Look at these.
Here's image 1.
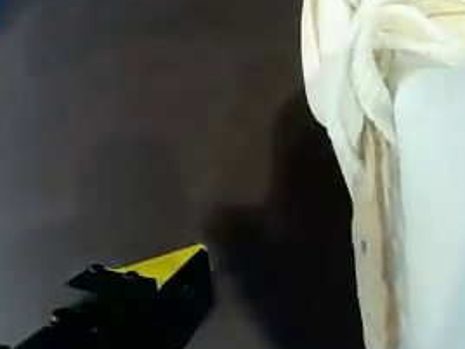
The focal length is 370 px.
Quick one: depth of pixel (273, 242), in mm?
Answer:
The photo places pixel (273, 242) at a depth of 184 millimetres.
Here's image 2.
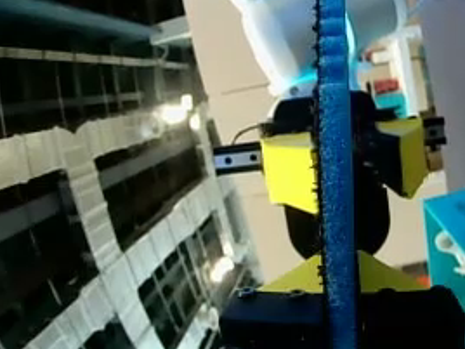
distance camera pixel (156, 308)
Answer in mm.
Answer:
From the viewpoint of this photo, pixel (156, 308) is 5416 millimetres away.
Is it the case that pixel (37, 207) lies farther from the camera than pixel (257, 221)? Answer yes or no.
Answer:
yes
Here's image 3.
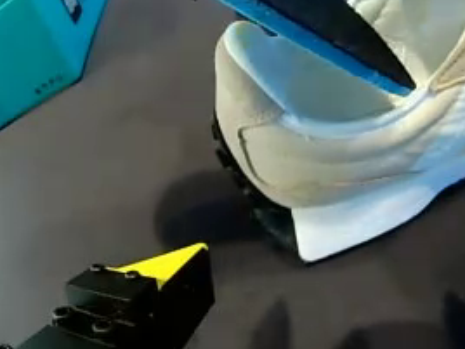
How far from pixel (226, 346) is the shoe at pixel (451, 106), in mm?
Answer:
The shoe at pixel (451, 106) and pixel (226, 346) sit about 169 millimetres from each other.
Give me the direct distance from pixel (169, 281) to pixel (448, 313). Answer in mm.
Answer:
As the crow flies, pixel (169, 281) to pixel (448, 313) is 140 millimetres.
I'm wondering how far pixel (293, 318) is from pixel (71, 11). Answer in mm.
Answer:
The actual distance between pixel (71, 11) and pixel (293, 318) is close to 480 millimetres.
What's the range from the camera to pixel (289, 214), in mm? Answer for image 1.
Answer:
The camera sees pixel (289, 214) at a depth of 182 millimetres.
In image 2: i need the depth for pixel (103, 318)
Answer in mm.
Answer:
Seen from the camera, pixel (103, 318) lies at a depth of 4340 millimetres.
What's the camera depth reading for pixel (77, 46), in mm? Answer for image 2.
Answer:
Along the camera's viewing axis, pixel (77, 46) is 4460 millimetres out.
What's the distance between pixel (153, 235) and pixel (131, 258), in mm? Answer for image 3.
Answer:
Measured point to point, pixel (153, 235) and pixel (131, 258) are 24 millimetres apart.
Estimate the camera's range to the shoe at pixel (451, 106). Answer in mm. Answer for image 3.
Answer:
In camera coordinates, the shoe at pixel (451, 106) has a depth of 126 millimetres.
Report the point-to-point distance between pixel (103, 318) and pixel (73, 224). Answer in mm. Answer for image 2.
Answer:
The distance separating pixel (103, 318) and pixel (73, 224) is roughly 1215 millimetres.
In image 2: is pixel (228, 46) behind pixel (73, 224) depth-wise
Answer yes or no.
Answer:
no
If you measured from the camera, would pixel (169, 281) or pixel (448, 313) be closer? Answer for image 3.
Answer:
Weighing pixel (169, 281) against pixel (448, 313) for camera distance, the nearer is pixel (169, 281).
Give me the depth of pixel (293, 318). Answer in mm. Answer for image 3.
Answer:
The range from the camera to pixel (293, 318) is 188 millimetres.
